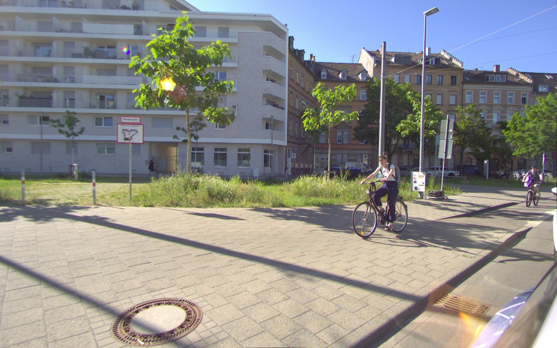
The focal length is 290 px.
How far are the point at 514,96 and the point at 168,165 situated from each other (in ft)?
198

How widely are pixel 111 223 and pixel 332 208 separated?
614cm

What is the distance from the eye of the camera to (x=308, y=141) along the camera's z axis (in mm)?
42644

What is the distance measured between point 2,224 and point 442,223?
398 inches

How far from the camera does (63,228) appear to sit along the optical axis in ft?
18.3

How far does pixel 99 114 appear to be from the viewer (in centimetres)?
3355

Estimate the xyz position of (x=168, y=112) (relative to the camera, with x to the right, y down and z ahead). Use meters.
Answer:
(-12.16, -6.45, 33.09)

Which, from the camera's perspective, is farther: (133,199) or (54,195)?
(54,195)

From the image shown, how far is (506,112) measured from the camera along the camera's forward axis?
51.1m

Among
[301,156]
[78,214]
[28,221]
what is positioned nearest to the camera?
[28,221]

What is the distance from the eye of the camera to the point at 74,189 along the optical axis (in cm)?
1281

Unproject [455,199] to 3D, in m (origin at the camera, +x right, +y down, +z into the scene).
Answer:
(8.28, 1.28, 13.22)

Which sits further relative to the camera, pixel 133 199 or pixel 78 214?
pixel 133 199

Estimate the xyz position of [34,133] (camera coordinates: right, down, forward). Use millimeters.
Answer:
(-27854, -4118, 33325)

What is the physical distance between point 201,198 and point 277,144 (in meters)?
28.9

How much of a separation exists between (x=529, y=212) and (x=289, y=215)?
9.42m

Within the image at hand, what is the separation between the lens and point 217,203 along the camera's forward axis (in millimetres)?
9168

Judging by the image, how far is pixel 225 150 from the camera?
3474cm

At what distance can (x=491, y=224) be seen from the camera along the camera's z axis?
304 inches

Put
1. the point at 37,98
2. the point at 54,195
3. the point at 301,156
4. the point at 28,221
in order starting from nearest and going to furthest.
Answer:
the point at 28,221 → the point at 54,195 → the point at 37,98 → the point at 301,156

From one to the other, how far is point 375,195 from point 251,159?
2906 centimetres

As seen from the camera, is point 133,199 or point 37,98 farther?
point 37,98

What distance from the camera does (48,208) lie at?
7539 millimetres
